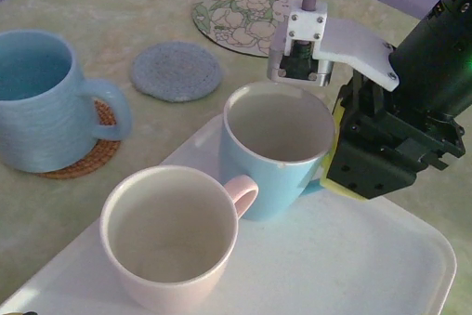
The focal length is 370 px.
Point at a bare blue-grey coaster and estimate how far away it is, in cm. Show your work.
Pixel: (177, 71)
Endpoints: (130, 72), (222, 72)
Apparent span = 222 − 130 = 92 px
Real span ≈ 10.9 cm
Distance = focal length × real span ÷ apparent span = 370 × 10.9 ÷ 92 = 43.8 cm
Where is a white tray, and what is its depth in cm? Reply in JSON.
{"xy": [315, 289], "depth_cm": 30.8}
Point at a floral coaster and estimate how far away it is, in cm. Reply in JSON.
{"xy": [241, 6], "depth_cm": 53.2}
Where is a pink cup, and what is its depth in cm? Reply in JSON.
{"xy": [168, 238], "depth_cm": 29.7}
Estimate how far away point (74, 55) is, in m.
0.304
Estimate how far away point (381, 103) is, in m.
0.206
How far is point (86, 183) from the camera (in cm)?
34.7
